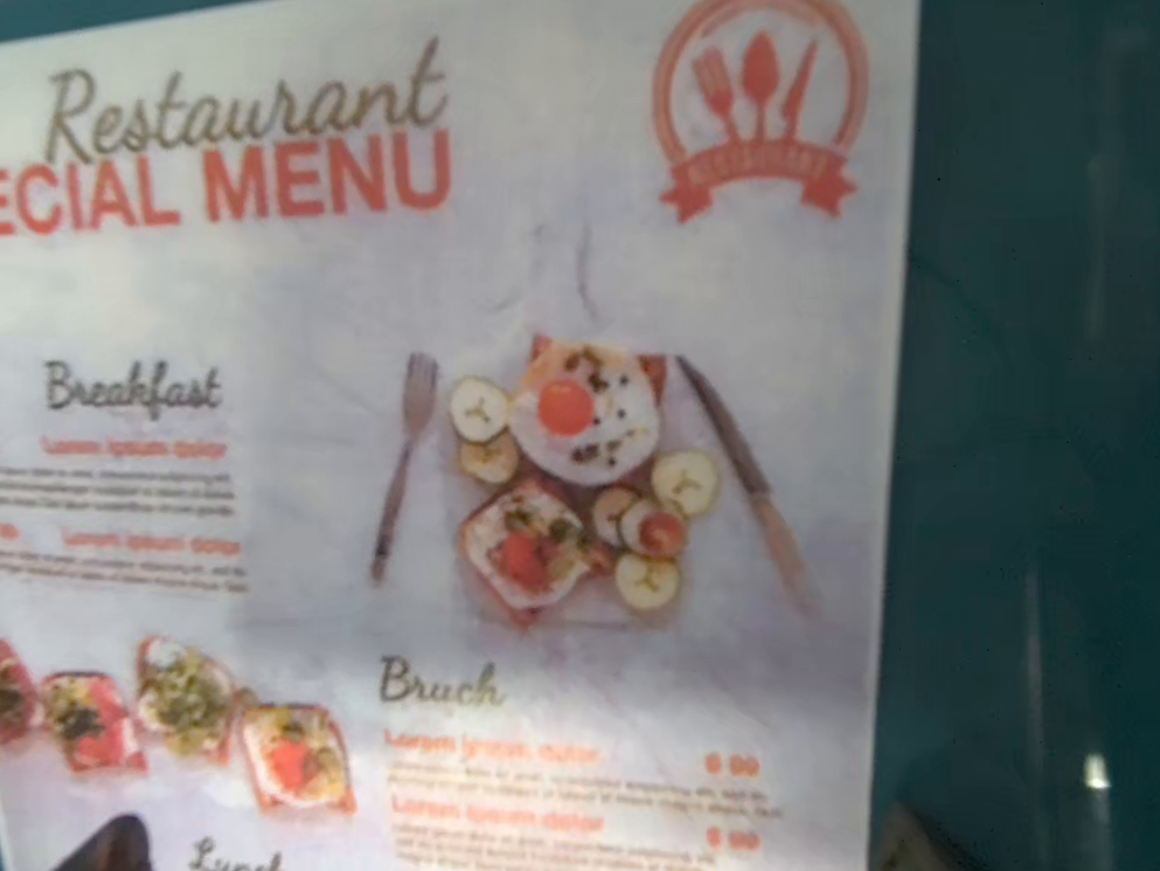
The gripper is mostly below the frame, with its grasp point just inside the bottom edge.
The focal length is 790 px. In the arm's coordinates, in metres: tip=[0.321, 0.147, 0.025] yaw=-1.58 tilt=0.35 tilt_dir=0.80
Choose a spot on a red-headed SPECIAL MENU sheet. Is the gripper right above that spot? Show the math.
Red-headed SPECIAL MENU sheet: pixel (383, 310)
Spot straight below the gripper: (525, 836)
Error right in the image ~ -0.018 m
Error up in the image ~ 0.063 m
Image right, in the arm's axes = (cos(yaw), sin(yaw)) = (cos(-1.58), sin(-1.58)) = (-0.009, -1.000)
Image up, in the arm's axes = (-sin(yaw), cos(yaw)) = (1.000, -0.009)
Move = error right * image right + error up * image up = -0.018 * (-0.009, -1.000) + 0.063 * (1.000, -0.009) = (0.063, 0.017) m
Goal = tip + move = (0.321, 0.147) + (0.063, 0.017) = (0.384, 0.164) m
Distance to move = sqrt(0.063**2 + 0.017**2) = 0.065 m
Lined up (within 0.02 m)? 0.065 >= 0.02, so no
